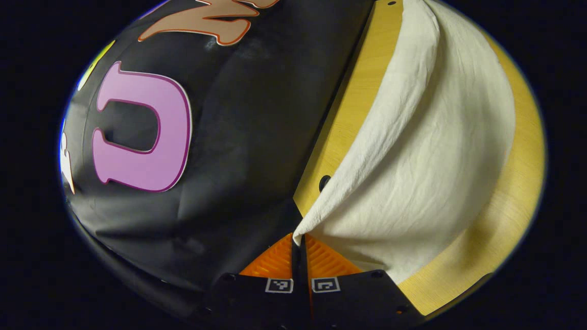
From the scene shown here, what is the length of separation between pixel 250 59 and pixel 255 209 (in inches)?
19.85

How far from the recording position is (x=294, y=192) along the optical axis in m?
0.586

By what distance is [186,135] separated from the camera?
326mm

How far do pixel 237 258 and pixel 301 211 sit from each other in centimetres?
30.9

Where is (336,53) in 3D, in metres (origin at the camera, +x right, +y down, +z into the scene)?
(0.144, -0.433, 0.424)

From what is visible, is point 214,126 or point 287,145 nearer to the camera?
point 214,126

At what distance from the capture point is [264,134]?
0.425 meters

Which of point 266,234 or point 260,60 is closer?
point 260,60

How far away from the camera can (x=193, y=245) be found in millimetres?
391

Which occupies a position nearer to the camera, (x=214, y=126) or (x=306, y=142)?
(x=214, y=126)

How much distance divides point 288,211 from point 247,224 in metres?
0.159

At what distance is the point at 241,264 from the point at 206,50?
76.4cm

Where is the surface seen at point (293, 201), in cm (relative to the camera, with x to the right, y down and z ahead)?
(-0.1, 14.8, 57.8)

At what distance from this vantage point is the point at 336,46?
0.410 metres

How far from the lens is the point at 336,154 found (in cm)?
42.1

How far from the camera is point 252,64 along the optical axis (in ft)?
1.127

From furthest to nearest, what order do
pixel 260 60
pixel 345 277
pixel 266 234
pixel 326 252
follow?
pixel 266 234, pixel 260 60, pixel 326 252, pixel 345 277

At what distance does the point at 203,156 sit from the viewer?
0.366 meters

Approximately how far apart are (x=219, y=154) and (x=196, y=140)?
2.94 inches

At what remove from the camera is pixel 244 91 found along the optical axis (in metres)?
0.362

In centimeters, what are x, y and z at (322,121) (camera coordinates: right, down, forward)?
(9.4, -16.0, 51.0)

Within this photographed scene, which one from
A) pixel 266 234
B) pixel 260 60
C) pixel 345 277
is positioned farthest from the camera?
pixel 266 234

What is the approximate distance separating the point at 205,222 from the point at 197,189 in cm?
12.6
